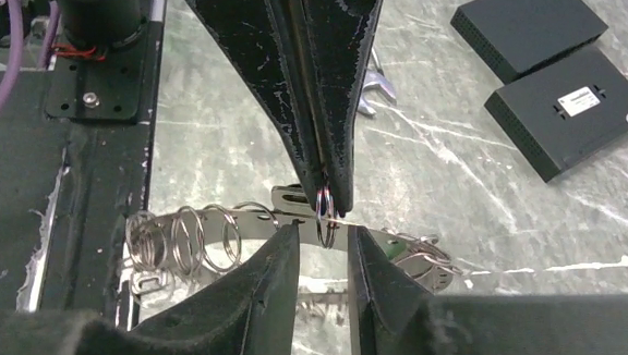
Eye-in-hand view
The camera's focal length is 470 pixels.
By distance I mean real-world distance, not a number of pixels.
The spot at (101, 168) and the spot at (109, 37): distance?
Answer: Approximately 11.6 cm
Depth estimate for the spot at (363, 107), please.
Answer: Approximately 44.3 cm
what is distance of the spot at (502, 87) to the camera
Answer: Approximately 45.4 cm
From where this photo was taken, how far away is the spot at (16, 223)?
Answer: Approximately 35.1 cm
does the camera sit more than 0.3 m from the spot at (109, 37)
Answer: Yes
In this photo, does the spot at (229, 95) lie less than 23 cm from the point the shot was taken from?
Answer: No
